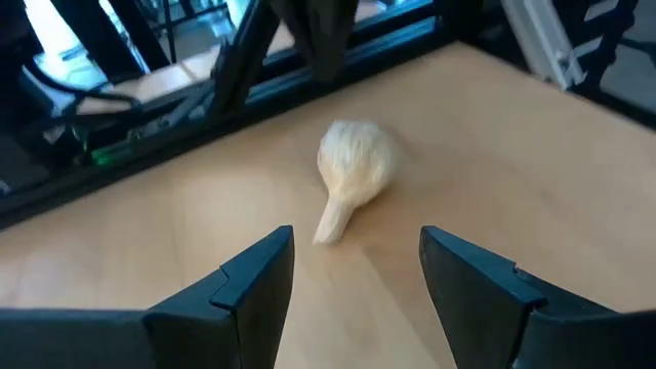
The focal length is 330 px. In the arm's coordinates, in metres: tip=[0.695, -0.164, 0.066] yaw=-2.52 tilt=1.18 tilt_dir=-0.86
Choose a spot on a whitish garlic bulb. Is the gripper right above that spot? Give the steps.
Whitish garlic bulb: pixel (356, 162)
Spot straight below the gripper: (379, 324)
Offset right in the image ≈ -0.001 m
Offset up in the image ≈ 0.069 m
Image right, in the arm's axes = (cos(yaw), sin(yaw)) = (cos(-2.52), sin(-2.52)) = (-0.813, -0.582)
Image up, in the arm's axes = (-sin(yaw), cos(yaw)) = (0.582, -0.813)
Move = offset right · image right + offset up · image up = -0.001 · (-0.813, -0.582) + 0.069 · (0.582, -0.813) = (0.041, -0.056) m
Goal = tip + move = (0.695, -0.164) + (0.041, -0.056) = (0.736, -0.220) m
Distance to move = √(0.041² + (-0.056)²) = 0.069 m
Lined up (within 0.02 m)? 0.069 ≥ 0.02, so no
